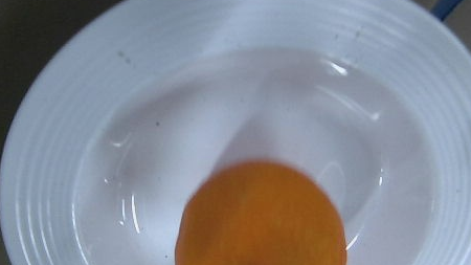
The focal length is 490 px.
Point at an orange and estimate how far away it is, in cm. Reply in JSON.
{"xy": [262, 249], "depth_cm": 20.1}
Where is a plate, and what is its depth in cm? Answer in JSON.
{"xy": [308, 67], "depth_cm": 19.9}
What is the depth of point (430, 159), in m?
0.219
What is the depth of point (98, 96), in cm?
18.9
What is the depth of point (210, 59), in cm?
19.2
